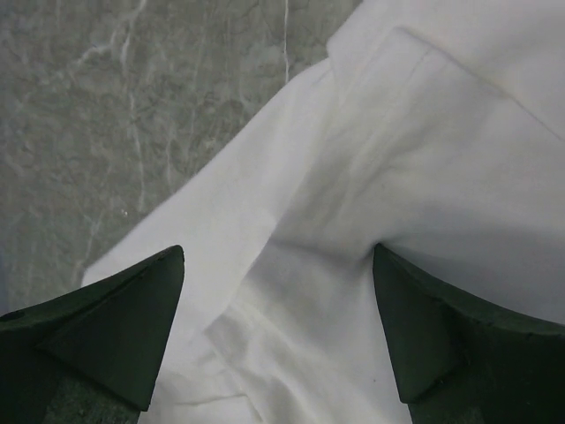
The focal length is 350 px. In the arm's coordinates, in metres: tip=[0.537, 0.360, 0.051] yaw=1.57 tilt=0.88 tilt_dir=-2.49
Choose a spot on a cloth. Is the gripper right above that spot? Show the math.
Cloth: pixel (415, 143)
Spot straight below the gripper: (303, 241)
Offset right in the image ≈ 0.048 m
Offset up in the image ≈ 0.046 m
Image right, in the arm's axes = (cos(yaw), sin(yaw)) = (cos(1.57), sin(1.57)) = (0.001, 1.000)
Image up, in the arm's axes = (-sin(yaw), cos(yaw)) = (-1.000, 0.001)
Move = offset right × image right + offset up × image up = 0.048 × (0.001, 1.000) + 0.046 × (-1.000, 0.001) = (-0.046, 0.048) m
Goal = tip + move = (0.537, 0.360) + (-0.046, 0.048) = (0.491, 0.408) m
Length of the move = √((-0.046)² + 0.048²) = 0.066 m
Lined up (within 0.02 m)? 0.066 ≥ 0.02, so no
